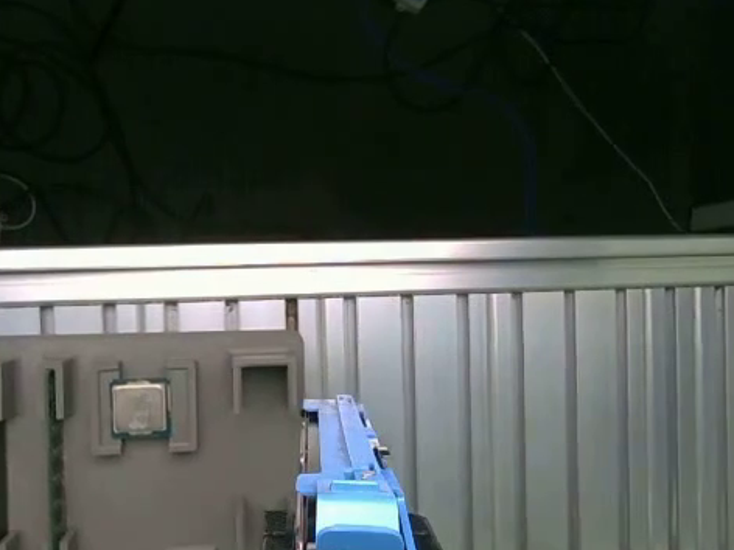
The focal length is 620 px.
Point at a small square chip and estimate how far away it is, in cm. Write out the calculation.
Position in the image: (137, 401)
Edges: (140, 379), (140, 437)
Span in the image = 437 - 379 = 58 px
Actual span ≈ 3.6 cm
Depth = focal length · actual span / span in the image = 620 · 3.6 / 58 = 38.5 cm
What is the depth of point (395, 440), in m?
0.427
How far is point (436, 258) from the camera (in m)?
0.428
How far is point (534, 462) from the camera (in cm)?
44.0
